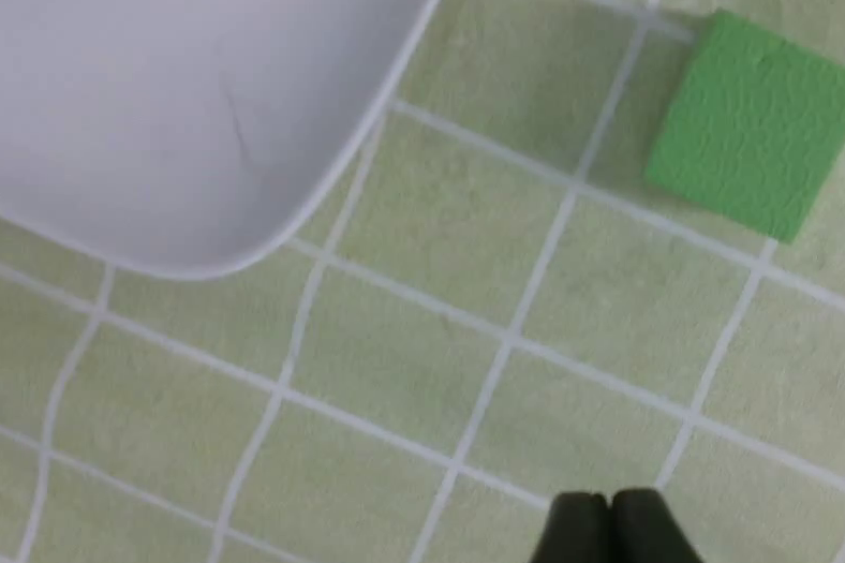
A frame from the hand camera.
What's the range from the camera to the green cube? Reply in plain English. The depth of the green cube is 18.5cm.
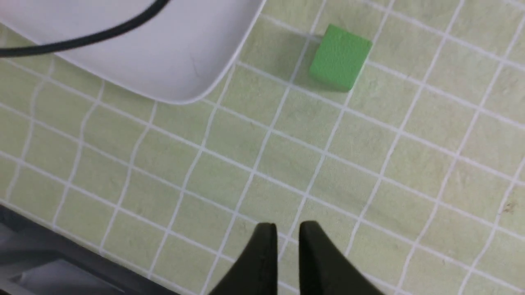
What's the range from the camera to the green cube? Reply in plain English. The depth of the green cube is 25.3cm.
